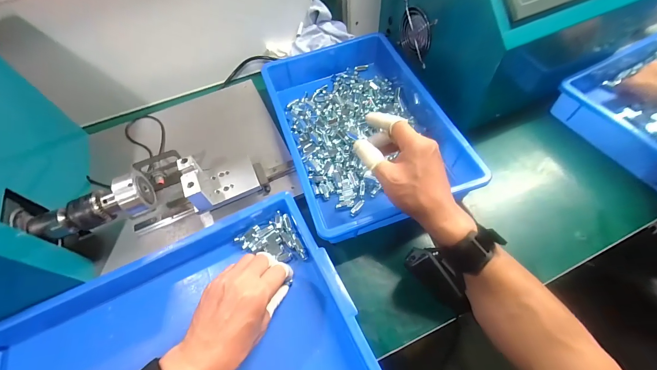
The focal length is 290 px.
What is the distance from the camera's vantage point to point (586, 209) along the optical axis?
1.416ft

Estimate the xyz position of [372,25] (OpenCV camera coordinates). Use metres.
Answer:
(0.091, -0.331, 0.601)

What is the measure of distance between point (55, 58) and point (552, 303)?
751 millimetres

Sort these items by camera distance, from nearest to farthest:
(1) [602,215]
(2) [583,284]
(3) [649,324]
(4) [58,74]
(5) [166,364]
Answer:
1. (5) [166,364]
2. (1) [602,215]
3. (4) [58,74]
4. (3) [649,324]
5. (2) [583,284]

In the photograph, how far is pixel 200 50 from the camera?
555 millimetres

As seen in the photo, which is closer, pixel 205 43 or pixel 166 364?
pixel 166 364

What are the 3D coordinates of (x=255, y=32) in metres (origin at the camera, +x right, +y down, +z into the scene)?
(-0.142, -0.296, 0.566)

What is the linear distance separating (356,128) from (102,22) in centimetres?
43.9

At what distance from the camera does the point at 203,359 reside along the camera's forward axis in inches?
10.77

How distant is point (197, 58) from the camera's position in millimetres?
562

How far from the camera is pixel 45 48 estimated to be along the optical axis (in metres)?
0.442

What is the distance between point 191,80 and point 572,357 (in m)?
0.707

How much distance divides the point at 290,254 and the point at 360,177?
0.516 ft

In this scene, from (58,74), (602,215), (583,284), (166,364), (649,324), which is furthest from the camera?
(583,284)

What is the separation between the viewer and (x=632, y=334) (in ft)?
1.963

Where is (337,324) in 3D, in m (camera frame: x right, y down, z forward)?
(0.011, 0.171, 0.356)

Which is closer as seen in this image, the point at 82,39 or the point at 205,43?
the point at 82,39

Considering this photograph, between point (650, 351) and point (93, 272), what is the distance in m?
0.990

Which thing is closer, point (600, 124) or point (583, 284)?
point (600, 124)

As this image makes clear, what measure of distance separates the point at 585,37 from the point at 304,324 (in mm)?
649

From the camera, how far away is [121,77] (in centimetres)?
52.1

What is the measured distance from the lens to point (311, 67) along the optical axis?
1.866 ft

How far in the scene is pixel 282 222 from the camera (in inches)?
16.36
